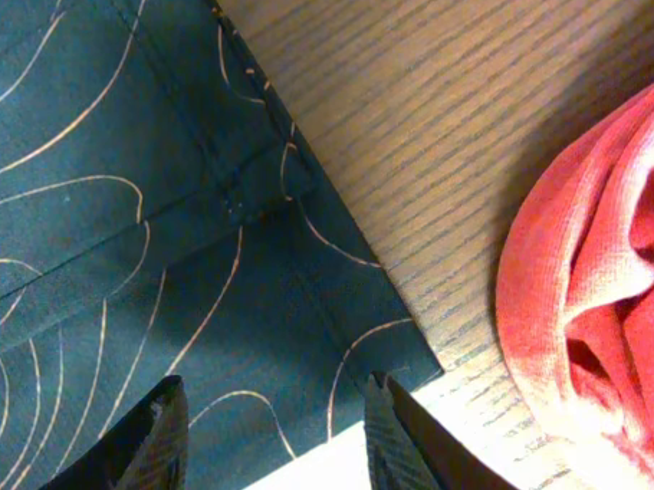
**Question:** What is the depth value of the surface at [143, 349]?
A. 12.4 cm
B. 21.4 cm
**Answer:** A. 12.4 cm

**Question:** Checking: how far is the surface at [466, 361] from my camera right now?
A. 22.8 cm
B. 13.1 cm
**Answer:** B. 13.1 cm

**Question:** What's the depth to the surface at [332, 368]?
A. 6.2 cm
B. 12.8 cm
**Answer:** B. 12.8 cm

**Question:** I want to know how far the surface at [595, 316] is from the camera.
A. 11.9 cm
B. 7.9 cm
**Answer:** A. 11.9 cm

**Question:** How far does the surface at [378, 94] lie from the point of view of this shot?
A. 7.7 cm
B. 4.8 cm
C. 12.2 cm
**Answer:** C. 12.2 cm

